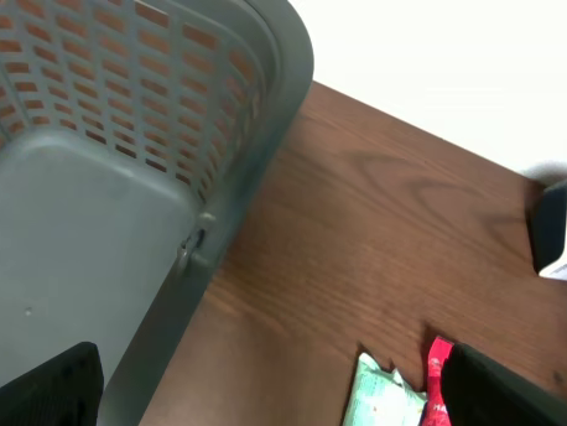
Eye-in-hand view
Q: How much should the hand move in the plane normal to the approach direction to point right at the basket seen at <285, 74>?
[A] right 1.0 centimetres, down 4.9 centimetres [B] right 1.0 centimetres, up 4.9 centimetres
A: [B]
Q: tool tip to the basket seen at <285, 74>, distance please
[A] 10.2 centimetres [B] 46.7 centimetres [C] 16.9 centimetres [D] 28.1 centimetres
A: [C]
